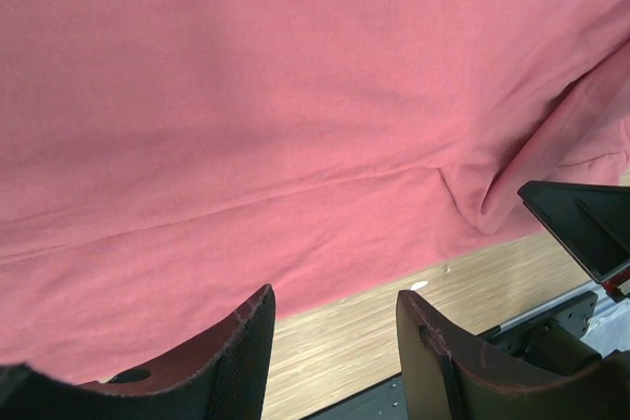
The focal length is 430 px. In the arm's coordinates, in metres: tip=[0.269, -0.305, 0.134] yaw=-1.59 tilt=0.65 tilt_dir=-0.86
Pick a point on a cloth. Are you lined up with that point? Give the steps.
Cloth: at (213, 138)
Spot straight below the gripper: (237, 192)
Gap right in the picture ≈ -0.010 m
Gap up in the picture ≈ 0.032 m
Picture right, in the arm's axes = (cos(yaw), sin(yaw)) = (cos(-1.59), sin(-1.59)) = (-0.019, -1.000)
Picture up, in the arm's axes = (-sin(yaw), cos(yaw)) = (1.000, -0.019)
Move = gap right * picture right + gap up * picture up = -0.010 * (-0.019, -1.000) + 0.032 * (1.000, -0.019) = (0.032, 0.009) m
New position = tip + move = (0.269, -0.305) + (0.032, 0.009) = (0.301, -0.296) m
Length of the move = sqrt(0.032^2 + 0.009^2) = 0.033 m
Lined up (within 0.02 m)? 0.033 >= 0.02, so no
